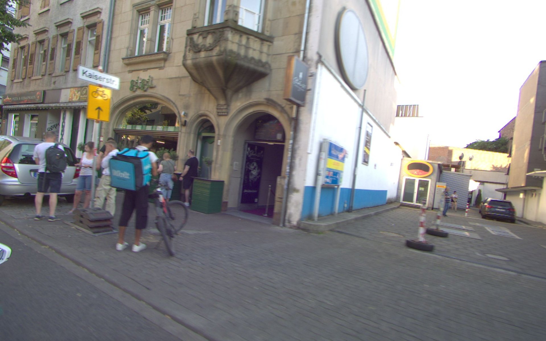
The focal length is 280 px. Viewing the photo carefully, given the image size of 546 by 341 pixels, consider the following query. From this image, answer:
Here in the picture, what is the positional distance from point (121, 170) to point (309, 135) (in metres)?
4.76

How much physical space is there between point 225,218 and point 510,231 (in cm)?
1299

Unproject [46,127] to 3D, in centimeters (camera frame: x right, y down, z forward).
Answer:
(-1229, -265, 1513)

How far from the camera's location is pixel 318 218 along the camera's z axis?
8.45 m

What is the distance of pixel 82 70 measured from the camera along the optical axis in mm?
5050

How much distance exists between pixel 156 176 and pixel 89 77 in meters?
2.37

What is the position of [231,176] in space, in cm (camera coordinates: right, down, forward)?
(-139, -4, 907)

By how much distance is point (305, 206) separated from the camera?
7.56 metres

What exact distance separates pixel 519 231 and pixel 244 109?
1424cm

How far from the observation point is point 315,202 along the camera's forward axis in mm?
8070

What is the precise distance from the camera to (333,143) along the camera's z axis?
8150mm

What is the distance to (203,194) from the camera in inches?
330

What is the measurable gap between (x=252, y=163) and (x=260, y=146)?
2.42 feet

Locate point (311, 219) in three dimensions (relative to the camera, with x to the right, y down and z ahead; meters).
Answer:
(1.06, 1.14, 7.99)

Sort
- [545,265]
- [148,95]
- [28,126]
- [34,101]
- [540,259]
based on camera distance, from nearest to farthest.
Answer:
[545,265] < [540,259] < [148,95] < [34,101] < [28,126]

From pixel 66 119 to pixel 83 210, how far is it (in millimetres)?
10387

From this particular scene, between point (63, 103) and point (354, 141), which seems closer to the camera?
point (354, 141)

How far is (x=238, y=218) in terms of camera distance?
829 cm

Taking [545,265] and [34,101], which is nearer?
[545,265]

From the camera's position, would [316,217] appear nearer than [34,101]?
Yes

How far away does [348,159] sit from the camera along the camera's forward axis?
10536 millimetres

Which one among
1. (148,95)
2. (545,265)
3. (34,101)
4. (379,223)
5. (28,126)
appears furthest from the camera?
(28,126)

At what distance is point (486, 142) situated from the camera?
78062 mm
